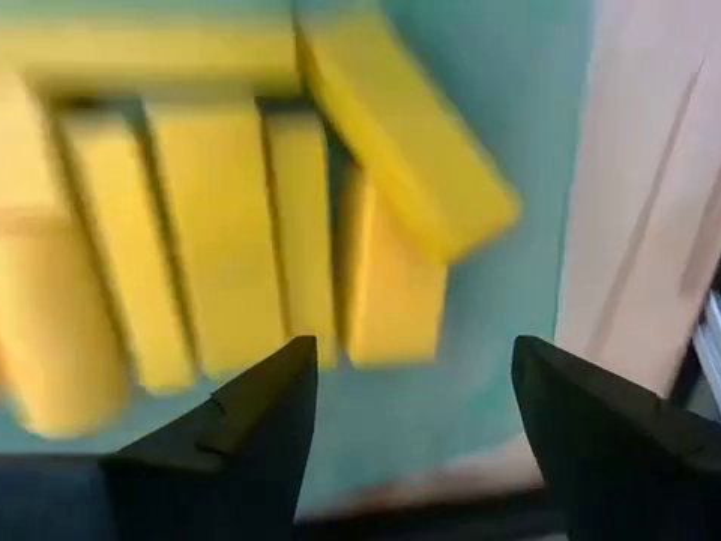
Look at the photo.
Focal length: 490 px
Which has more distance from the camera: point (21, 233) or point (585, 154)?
point (585, 154)
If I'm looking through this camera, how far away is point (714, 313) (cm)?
24.2
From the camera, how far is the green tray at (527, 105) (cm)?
17.7
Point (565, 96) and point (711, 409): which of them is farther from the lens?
point (711, 409)
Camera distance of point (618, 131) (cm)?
19.4
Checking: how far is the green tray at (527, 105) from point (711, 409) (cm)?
18.3
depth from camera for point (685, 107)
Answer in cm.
20.0
